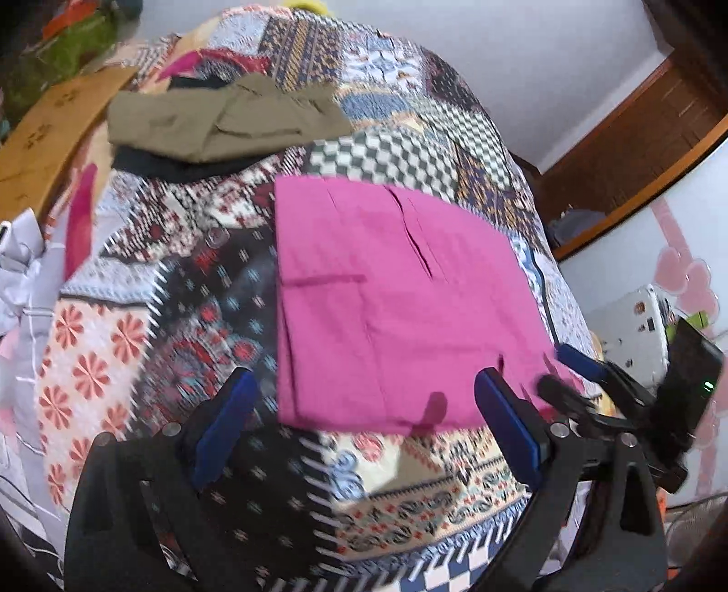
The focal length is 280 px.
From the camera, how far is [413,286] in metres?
0.179

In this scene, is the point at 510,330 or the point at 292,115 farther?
the point at 292,115

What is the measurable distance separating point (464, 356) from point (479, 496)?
0.304ft

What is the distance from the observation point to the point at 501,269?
0.796 feet

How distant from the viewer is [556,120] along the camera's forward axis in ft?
4.702

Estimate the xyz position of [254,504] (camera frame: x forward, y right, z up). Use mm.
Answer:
(96, -51, -97)

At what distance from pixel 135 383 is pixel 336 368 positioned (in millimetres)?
160

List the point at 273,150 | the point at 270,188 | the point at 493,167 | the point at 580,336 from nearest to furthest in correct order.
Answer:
the point at 270,188, the point at 273,150, the point at 580,336, the point at 493,167

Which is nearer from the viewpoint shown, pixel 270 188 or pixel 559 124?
pixel 270 188

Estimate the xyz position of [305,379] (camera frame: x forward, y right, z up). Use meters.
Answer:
(0.137, -0.030, -0.043)

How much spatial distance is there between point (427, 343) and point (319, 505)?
10.8 cm

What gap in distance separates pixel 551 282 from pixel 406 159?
0.313 meters

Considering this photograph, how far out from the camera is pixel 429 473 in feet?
0.426

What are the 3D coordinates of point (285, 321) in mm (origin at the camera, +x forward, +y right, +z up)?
(150, -43, -14)

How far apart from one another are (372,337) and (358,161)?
21.3cm

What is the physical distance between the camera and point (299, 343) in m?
0.142

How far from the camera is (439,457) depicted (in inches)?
5.38

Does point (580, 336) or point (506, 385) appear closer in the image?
point (506, 385)

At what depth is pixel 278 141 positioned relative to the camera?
0.936 feet

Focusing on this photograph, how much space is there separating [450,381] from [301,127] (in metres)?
0.325

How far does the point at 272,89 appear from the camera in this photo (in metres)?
0.331

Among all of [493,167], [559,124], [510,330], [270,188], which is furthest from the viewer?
[559,124]

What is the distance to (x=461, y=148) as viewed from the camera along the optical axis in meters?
0.401
